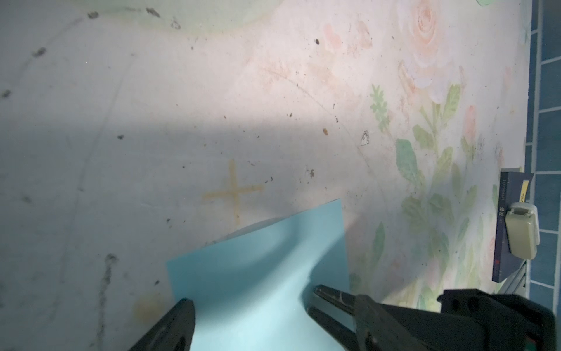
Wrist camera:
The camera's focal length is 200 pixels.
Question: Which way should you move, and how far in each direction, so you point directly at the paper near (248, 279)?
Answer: Move 1.4 centimetres to the left and 0.1 centimetres up to align with the paper near (248, 279).

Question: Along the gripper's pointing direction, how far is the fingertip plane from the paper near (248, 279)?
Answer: Roughly 1.0 centimetres ahead of the tips.

